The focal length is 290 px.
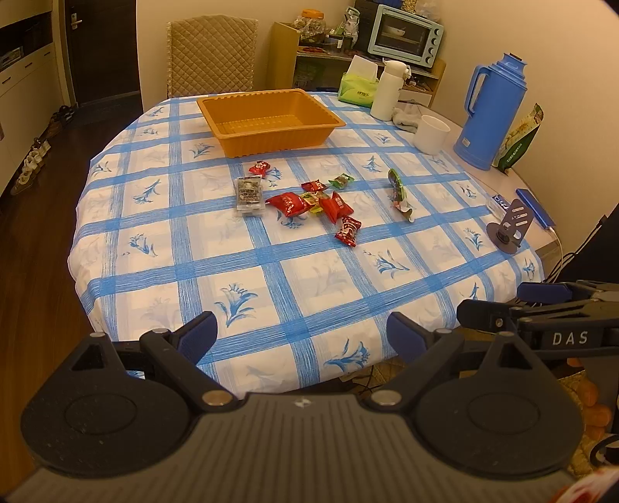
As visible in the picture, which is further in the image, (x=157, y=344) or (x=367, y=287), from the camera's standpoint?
(x=367, y=287)

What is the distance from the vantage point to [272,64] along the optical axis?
52.92 inches

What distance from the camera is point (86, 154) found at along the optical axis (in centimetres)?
170.7

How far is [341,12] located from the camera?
124.8 centimetres

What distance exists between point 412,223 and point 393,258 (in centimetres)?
10.3

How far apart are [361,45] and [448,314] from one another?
4.856 feet

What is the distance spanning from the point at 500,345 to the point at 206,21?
1492 millimetres

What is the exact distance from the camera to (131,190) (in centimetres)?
44.5

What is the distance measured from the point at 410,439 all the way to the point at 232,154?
0.55 metres

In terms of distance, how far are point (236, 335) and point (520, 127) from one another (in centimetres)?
99.1

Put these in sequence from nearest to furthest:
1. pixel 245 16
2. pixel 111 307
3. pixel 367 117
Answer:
pixel 111 307 → pixel 367 117 → pixel 245 16

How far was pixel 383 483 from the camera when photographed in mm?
35

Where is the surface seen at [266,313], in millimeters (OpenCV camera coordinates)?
(-44, 83, 343)

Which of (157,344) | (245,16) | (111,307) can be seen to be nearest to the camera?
(157,344)

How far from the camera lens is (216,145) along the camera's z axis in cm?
56.5

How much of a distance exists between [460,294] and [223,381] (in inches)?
14.26

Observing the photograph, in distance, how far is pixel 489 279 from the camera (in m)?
0.43

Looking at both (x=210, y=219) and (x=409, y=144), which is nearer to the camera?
(x=210, y=219)

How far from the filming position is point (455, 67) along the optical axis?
1.23m

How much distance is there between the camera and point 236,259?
1.272 ft

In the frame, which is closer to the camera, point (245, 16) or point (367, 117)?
point (367, 117)

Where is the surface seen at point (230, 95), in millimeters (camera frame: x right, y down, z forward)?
(-169, -352, 601)

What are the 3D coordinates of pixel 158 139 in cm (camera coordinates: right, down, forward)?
(-32.4, -23.5, 55.8)
